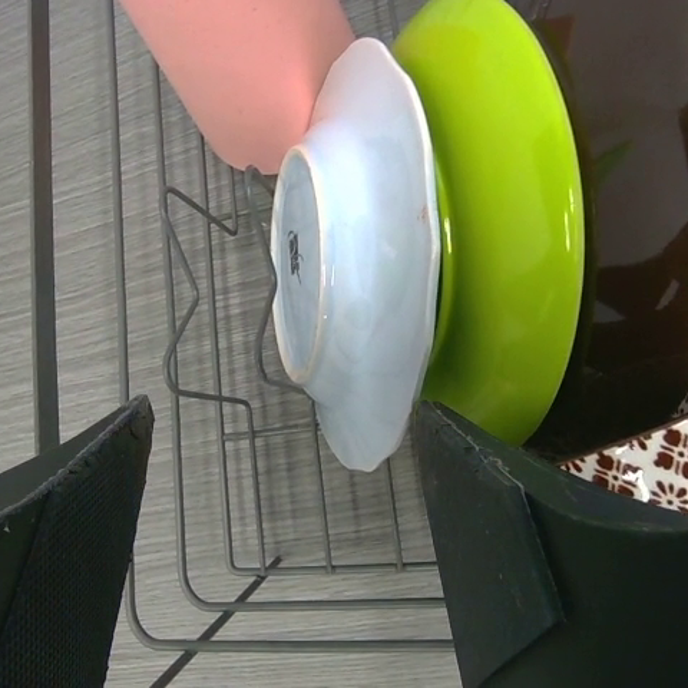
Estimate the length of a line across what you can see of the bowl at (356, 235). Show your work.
Actual size: about 13.7 cm
Opposite edges: (355, 42), (355, 469)
Apparent size = 469 - 42 = 427 px
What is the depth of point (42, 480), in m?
0.09
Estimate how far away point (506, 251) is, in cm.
13.1
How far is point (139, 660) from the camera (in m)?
0.28
